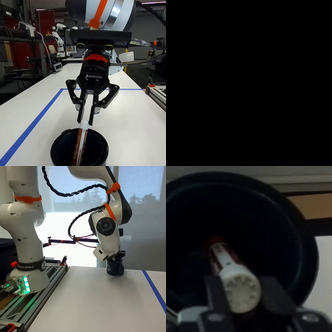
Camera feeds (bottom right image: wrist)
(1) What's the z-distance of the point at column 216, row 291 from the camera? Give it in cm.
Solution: 15.0 cm
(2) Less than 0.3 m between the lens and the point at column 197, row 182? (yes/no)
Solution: Yes
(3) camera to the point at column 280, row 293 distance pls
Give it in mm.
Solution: 154 mm
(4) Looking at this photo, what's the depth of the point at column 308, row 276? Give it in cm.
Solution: 20.9 cm
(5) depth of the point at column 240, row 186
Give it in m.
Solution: 0.232 m
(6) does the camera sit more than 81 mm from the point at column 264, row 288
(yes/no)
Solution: Yes
